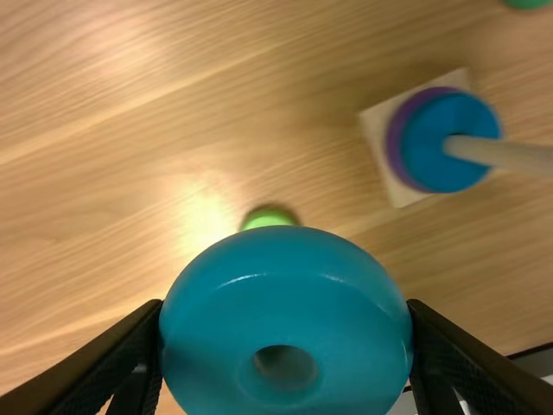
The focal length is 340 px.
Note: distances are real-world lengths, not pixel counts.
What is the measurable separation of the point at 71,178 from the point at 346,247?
0.28 meters

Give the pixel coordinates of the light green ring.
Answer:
(270,216)

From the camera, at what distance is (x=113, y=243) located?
0.985 feet

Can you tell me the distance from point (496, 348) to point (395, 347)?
1.103 feet

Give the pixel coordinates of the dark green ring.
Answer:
(527, 4)

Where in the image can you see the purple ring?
(396, 143)

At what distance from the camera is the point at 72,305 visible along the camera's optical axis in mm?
315

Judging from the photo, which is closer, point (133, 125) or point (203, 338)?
point (203, 338)

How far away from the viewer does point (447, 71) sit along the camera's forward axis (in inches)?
10.50

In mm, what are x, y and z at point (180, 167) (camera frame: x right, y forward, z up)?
(-83, 284, 32)

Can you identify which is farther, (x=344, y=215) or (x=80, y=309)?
(x=80, y=309)

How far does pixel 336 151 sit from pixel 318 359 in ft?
0.74

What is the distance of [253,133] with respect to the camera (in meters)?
0.28

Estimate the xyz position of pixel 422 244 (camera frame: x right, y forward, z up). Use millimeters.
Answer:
(129, 303, -35)

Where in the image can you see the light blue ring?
[284, 380]

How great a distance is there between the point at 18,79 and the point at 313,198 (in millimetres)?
255

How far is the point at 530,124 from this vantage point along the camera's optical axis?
278 millimetres

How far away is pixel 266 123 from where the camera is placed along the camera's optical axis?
27.6cm

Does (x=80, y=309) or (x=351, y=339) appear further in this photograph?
(x=80, y=309)

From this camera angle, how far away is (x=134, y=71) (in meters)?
0.26

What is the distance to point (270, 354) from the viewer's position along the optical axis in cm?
8.8
